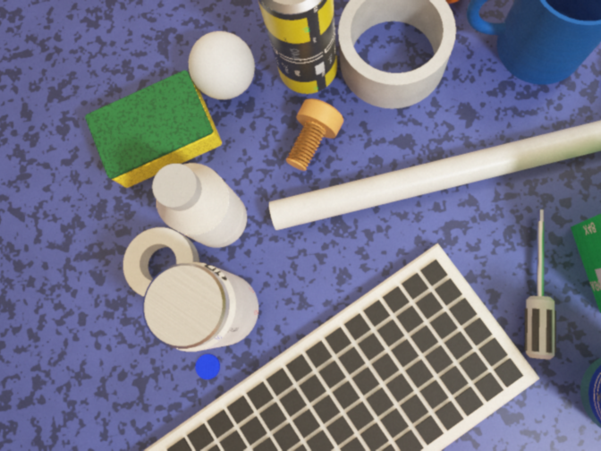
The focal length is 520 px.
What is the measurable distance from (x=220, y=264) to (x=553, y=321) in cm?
27.5

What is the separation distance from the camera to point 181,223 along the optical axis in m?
0.376

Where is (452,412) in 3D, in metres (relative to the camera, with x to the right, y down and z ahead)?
(0.117, 0.144, 0.401)

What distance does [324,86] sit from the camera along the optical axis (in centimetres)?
46.8

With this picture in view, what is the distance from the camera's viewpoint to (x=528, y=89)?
0.459 m

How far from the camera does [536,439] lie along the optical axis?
407mm

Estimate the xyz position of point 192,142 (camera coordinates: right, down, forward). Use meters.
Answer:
(-0.091, -0.070, 0.447)

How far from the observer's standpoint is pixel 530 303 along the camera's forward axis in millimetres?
410

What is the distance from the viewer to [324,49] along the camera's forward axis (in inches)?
16.15

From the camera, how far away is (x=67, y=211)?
1.576 ft

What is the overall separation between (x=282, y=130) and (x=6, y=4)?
12.11 inches

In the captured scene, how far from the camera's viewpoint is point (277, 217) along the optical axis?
435mm

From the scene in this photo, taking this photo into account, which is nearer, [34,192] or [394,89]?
[394,89]

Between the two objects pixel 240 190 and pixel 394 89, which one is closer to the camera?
pixel 394 89

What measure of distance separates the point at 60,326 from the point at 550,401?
0.413 meters

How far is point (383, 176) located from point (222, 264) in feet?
0.516
